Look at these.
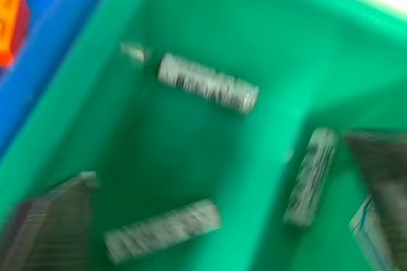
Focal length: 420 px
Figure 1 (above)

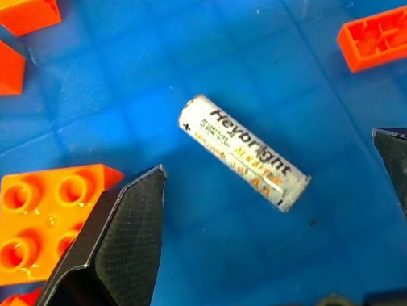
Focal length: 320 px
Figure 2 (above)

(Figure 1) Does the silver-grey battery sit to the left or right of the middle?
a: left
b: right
a: left
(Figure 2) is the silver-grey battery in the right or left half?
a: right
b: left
a: right
